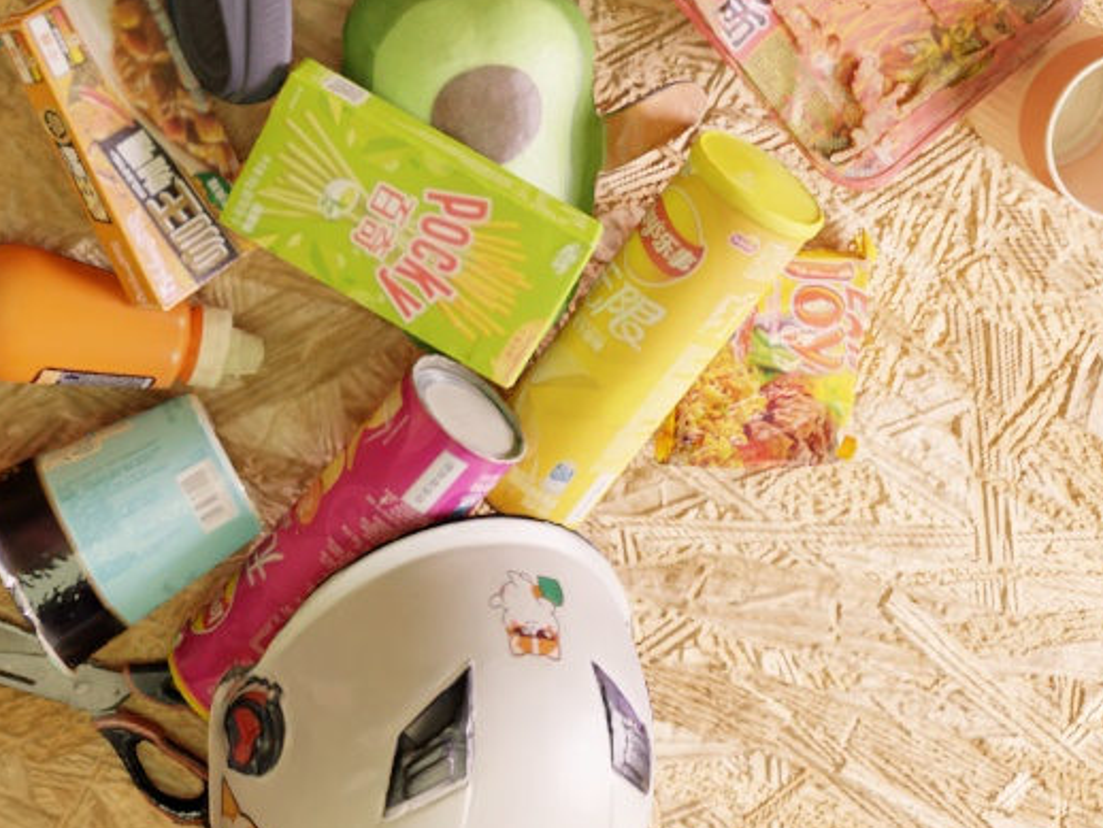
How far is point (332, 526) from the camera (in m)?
0.931
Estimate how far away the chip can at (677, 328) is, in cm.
95.0
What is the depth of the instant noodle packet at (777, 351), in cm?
100.1
